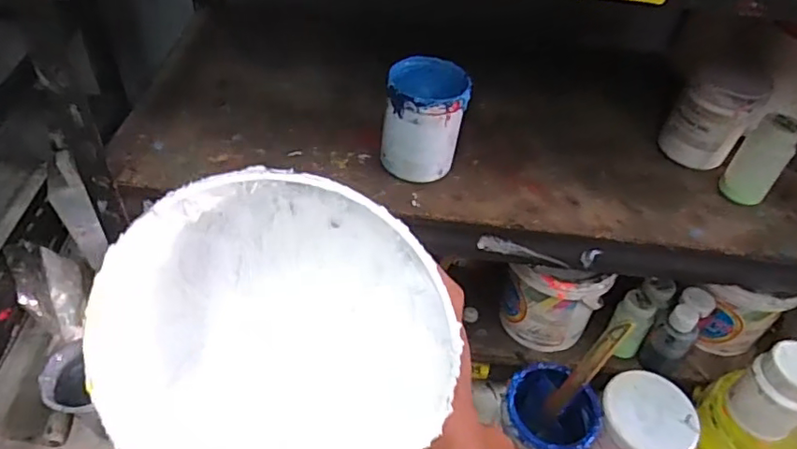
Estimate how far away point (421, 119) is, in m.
0.506
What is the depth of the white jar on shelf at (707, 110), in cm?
59.3
